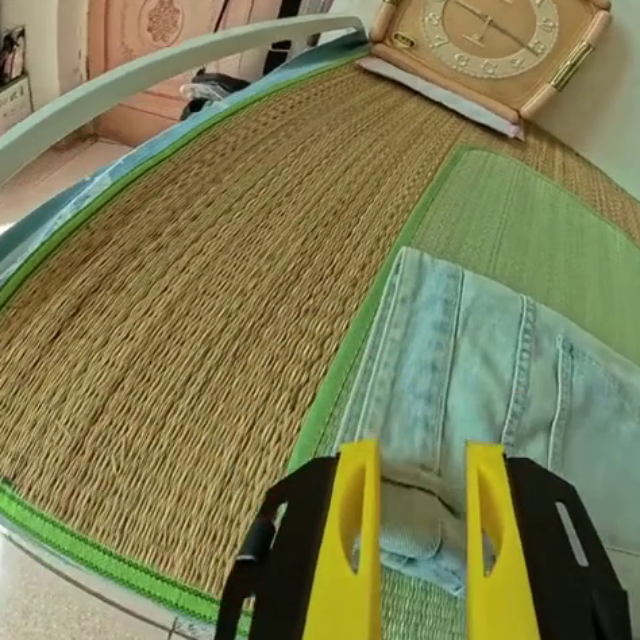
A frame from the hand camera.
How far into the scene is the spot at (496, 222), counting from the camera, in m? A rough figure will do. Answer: Maybe 0.53 metres.
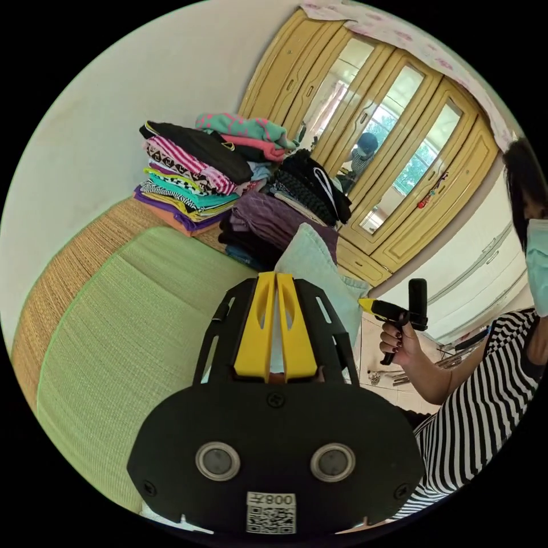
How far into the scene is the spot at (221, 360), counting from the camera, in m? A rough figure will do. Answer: Maybe 0.06 metres.
